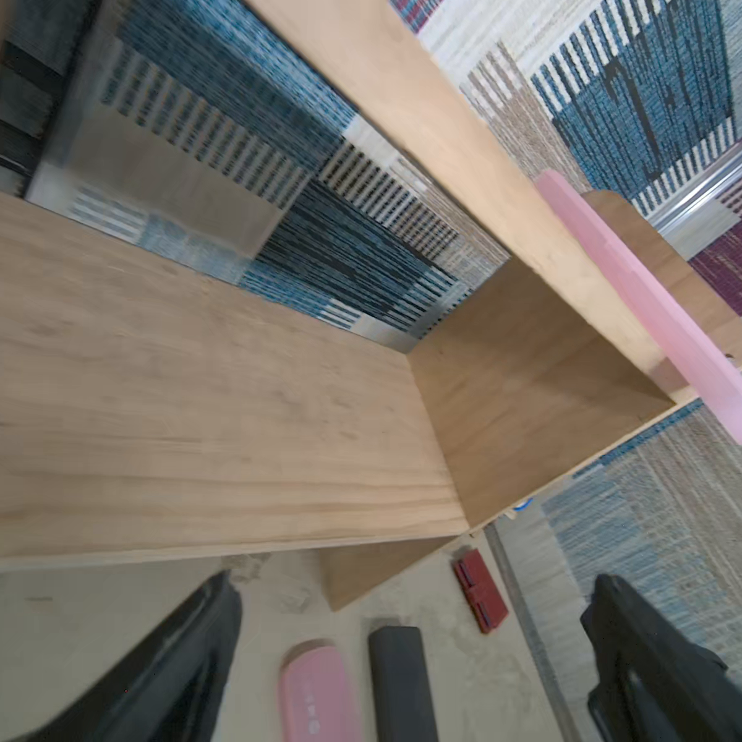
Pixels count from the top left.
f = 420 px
Operator: The pink case near x=317, y=704: lateral and vertical shift needed to align the TCP?
Robot: 100 mm left and 377 mm down
